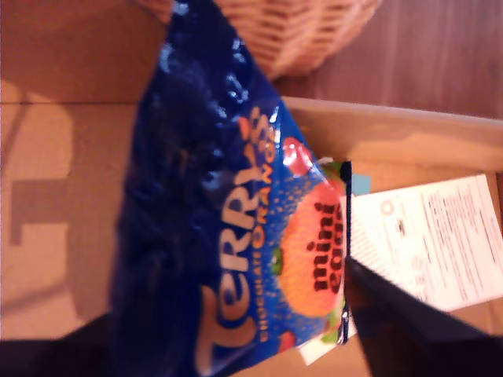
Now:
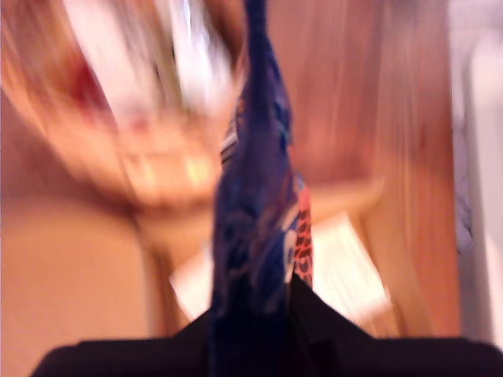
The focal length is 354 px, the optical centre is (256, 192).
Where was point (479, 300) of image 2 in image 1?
out of view
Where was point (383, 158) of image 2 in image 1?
out of view
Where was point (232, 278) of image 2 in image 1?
moved
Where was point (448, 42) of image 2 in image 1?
out of view
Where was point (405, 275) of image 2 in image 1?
out of view
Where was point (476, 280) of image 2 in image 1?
out of view
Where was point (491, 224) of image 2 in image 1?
out of view
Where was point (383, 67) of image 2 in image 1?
out of view
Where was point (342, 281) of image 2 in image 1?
[469, 232]
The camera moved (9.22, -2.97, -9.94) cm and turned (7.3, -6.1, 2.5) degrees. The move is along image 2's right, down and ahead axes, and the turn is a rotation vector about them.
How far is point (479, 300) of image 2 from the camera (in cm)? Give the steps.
Same point in image 1: out of view, so can't triangulate
Depth ≈ 32.2 cm
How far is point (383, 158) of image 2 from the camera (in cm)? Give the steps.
Same point in image 1: out of view, so can't triangulate
Depth ≈ 35.8 cm
